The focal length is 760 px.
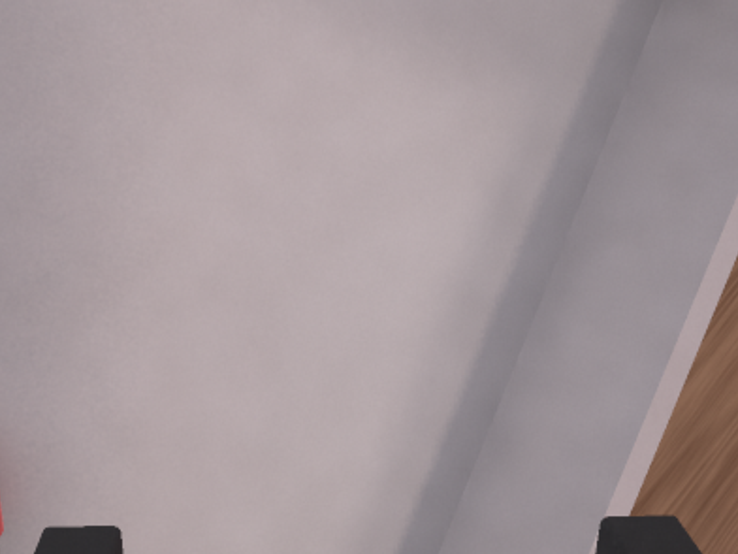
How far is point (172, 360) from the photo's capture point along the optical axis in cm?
14.8

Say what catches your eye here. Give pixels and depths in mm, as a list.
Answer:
- tray [223, 191]: 144 mm

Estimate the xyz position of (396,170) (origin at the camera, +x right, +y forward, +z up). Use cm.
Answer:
(0.6, 16.0, 2.2)

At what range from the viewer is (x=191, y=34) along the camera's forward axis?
134 mm

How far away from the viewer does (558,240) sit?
18.5 cm

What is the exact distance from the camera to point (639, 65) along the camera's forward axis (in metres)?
0.182

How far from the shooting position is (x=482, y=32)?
16.2 cm

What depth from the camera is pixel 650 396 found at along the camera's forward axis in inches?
6.15

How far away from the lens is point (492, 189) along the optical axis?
17.3 cm

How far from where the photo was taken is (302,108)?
14.7cm
